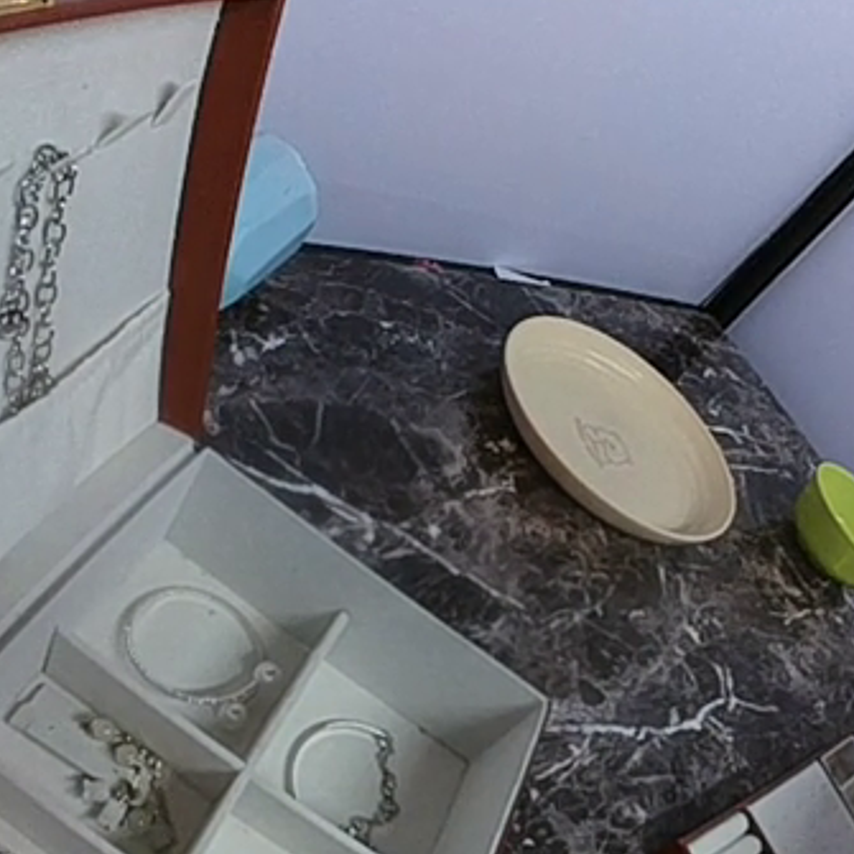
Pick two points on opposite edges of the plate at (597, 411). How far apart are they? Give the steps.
Real size ≈ 19.6 cm
Edges: (512, 331), (717, 536)
Apparent size = √((717 - 512)² + (536 - 331)²) = 290 px
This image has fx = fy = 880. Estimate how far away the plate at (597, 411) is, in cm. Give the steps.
Distance from the camera = focal length · real size / apparent size = 880 · 19.6 / 290 = 59.5 cm
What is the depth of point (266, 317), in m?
0.474
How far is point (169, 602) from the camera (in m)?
0.325
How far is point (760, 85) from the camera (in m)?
0.683
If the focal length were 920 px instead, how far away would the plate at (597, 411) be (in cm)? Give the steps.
Distance from the camera = focal length · real size / apparent size = 920 · 19.6 / 290 = 62.2 cm
